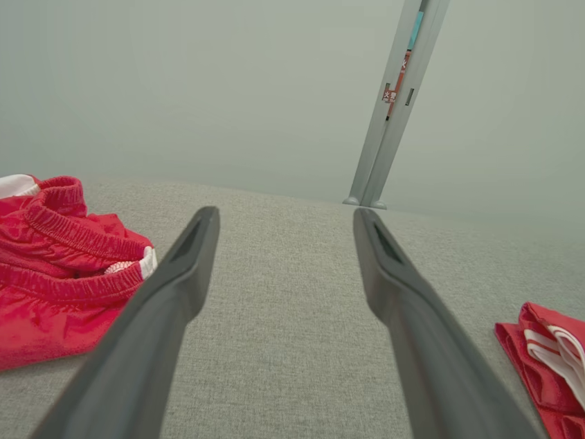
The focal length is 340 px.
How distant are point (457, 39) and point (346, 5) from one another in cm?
22.4

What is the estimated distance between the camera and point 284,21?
60.1 cm

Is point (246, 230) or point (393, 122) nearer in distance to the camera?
point (246, 230)

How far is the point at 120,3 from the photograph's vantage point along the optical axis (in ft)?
1.865

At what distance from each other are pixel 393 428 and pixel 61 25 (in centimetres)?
78.6

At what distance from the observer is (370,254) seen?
0.088 metres

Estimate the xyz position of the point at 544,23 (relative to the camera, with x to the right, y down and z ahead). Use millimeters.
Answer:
(475, -368, 622)

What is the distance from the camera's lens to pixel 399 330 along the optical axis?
74mm

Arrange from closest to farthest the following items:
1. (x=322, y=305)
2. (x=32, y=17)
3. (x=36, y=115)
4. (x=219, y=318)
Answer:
(x=219, y=318), (x=322, y=305), (x=32, y=17), (x=36, y=115)

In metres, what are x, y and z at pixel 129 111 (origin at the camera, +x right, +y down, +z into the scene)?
(-0.337, -0.223, 0.671)

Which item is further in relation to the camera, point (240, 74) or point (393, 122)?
point (393, 122)

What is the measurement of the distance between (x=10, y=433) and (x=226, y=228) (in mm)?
229

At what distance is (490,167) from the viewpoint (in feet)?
2.522

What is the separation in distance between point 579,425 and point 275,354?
0.644 feet

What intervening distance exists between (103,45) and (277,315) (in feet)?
2.069

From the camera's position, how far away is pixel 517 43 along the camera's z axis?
0.639 meters

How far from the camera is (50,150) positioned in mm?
703

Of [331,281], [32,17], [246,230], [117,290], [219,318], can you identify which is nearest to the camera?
[117,290]

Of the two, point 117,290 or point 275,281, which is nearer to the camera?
point 117,290

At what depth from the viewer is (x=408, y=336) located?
71 mm

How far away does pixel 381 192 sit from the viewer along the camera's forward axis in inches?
31.28

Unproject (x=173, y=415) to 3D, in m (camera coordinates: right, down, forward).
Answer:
(-0.069, 0.113, 0.196)

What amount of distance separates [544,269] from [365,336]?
281 mm
